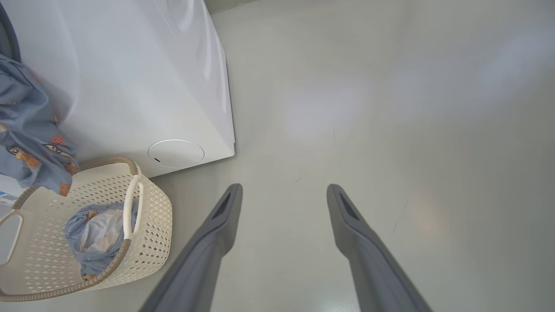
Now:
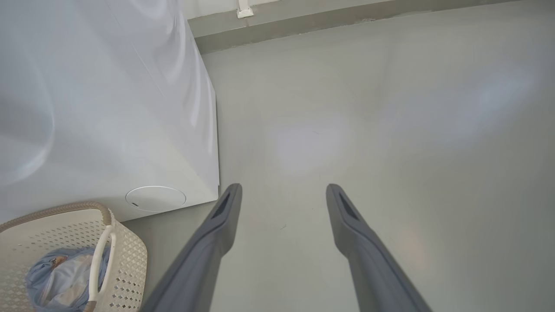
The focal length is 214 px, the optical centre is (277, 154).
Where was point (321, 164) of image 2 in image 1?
[334, 119]
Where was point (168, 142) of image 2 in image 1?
[185, 90]
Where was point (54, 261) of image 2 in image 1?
[88, 215]
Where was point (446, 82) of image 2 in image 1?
[466, 32]
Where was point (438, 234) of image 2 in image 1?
[452, 180]
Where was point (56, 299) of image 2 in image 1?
[93, 246]
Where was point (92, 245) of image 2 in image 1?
[120, 201]
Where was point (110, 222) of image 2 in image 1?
[137, 172]
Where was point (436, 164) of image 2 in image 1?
[453, 114]
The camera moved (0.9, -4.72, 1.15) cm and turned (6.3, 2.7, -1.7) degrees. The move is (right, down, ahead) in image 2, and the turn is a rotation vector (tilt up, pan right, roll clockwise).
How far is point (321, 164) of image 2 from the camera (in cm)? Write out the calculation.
In image 1: (334, 119)
Lens distortion: small
Without the rotation = (334, 119) rotated by (-6.3, -2.7, 1.7) degrees = (323, 145)
Shift in y = 145 - 164 = -19 px
Pixels from centre = 145 - 154 = -9 px
Depth = (focal length · move down - pixels from centre · move ahead) / shift = (214 · (-4.72) - (-9) · 1.15) / (-19) = (-1010.08 - (-10.35)) / (-19) = -999.73 / (-19) = 52.6 cm
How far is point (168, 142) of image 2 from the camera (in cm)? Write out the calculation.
In image 1: (185, 90)
Lens distortion: small
Without the rotation = (185, 90) rotated by (-6.3, -2.7, 1.7) degrees = (177, 111)
Shift in y = 111 - 142 = -31 px
Pixels from centre = 111 - 154 = -43 px
Depth = (focal length · move down - pixels from centre · move ahead) / shift = (214 · (-4.72) - (-43) · 1.15) / (-31) = (-1010.08 - (-49.45)) / (-31) = -960.63 / (-31) = 31.0 cm
